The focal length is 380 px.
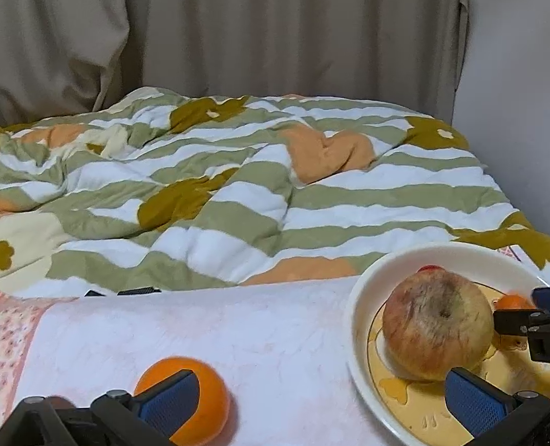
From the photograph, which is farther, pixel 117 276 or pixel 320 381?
pixel 117 276

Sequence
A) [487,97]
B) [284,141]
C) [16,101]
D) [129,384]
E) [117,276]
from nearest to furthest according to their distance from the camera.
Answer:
1. [129,384]
2. [117,276]
3. [284,141]
4. [487,97]
5. [16,101]

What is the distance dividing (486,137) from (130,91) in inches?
47.48

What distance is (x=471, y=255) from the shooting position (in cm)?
29.8

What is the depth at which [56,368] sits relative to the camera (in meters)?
0.249

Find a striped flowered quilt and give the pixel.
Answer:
[220,185]

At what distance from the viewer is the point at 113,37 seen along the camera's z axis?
40.46 inches

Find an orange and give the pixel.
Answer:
(205, 400)

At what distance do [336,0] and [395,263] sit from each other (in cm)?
116.5

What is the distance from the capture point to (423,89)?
132.3 centimetres

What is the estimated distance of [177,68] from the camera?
1.255 m

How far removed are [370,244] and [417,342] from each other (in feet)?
1.269

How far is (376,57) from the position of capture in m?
1.293

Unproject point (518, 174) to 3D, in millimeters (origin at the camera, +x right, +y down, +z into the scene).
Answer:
(659, -161, 899)

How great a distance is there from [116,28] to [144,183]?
635 millimetres

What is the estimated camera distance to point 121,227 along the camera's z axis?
0.675 metres

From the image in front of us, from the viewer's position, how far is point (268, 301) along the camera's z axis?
11.99 inches

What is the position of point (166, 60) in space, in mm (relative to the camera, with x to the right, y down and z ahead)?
(-388, -579, 1227)

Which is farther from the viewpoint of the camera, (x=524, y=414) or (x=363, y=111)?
(x=363, y=111)

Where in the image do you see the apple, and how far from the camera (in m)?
(438, 324), 0.203 m

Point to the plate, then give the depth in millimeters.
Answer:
[374,298], 274 millimeters
